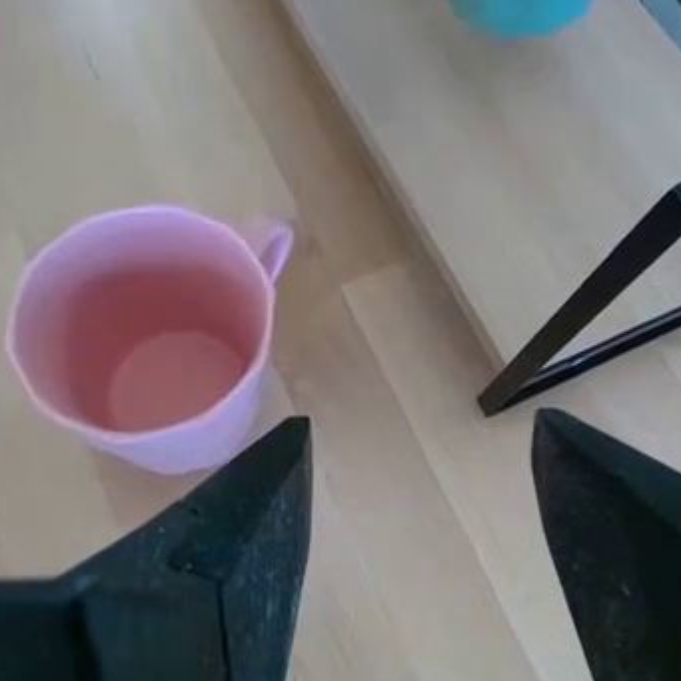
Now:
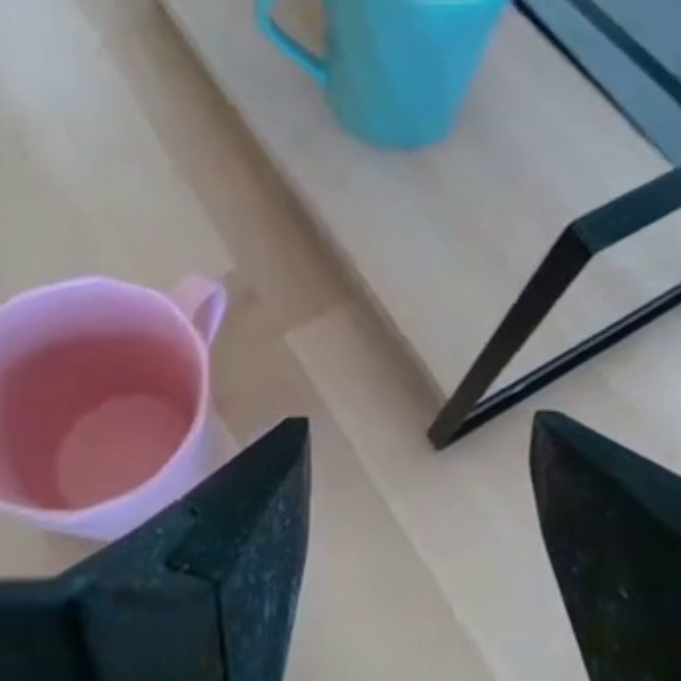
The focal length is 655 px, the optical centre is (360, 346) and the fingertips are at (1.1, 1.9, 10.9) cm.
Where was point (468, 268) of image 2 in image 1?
[539, 235]
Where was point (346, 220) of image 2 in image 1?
[417, 175]
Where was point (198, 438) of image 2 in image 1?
[257, 377]
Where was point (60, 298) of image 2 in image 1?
[131, 224]
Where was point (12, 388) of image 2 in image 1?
[79, 308]
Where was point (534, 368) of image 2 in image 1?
[595, 343]
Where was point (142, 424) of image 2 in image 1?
[198, 359]
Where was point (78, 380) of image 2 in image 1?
[141, 306]
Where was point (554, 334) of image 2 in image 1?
[623, 309]
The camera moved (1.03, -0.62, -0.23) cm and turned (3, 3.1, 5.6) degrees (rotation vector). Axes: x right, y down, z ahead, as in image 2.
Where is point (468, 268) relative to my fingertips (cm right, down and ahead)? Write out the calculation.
Same point in image 1: (539, 235)
Lens distortion: small
Corrected for the turn = (539, 235) rotated by (-3, -3.1, -5.6) degrees = (490, 256)
Disparity in x = 490 - 468 = 22 px
Pixels from centre = 490 - 360 = 130 px
Depth = (focal length × move right - pixels from centre × move ahead) / disparity = (655 × 1.03 - 130 × (-0.23)) / 22 = (674.65 - (-29.9)) / 22 = 704.55 / 22 = 32.0 cm
Right of the camera = (x - centre x) × depth / focal length = (468 - 360) × 32.0 / 655 = 5.3 cm
Down from the camera = (y - centre y) × depth / focal length = (268 - 346) × 32.0 / 655 = -3.8 cm
From the fingertips = (right, down, depth) - fingertips = (5.3, -3.8, 32.0) - (1.1, 1.9, 10.9) = (4.2, -5.7, 21.1) cm
Between the fingers? no
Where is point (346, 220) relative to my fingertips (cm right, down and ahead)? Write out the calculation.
Same point in image 1: (417, 175)
Lens distortion: small
Corrected for the turn = (417, 175) rotated by (-3, -3.1, -5.6) degrees = (366, 209)
Disparity in x = 366 - 346 = 20 px
Pixels from centre = 366 - 360 = 6 px
Depth = (focal length × move right - pixels from centre × move ahead) / disparity = (655 × 1.03 - 6 × (-0.23)) / 20 = (674.65 - (-1.38)) / 20 = 676.03 / 20 = 33.8 cm
Right of the camera = (x - centre x) × depth / focal length = (346 - 360) × 33.8 / 655 = -0.7 cm
Down from the camera = (y - centre y) × depth / focal length = (220 - 346) × 33.8 / 655 = -6.5 cm
From the fingertips = (right, down, depth) - fingertips = (-0.7, -6.5, 33.8) - (1.1, 1.9, 10.9) = (-1.8, -8.4, 22.9) cm
Between the fingers? no
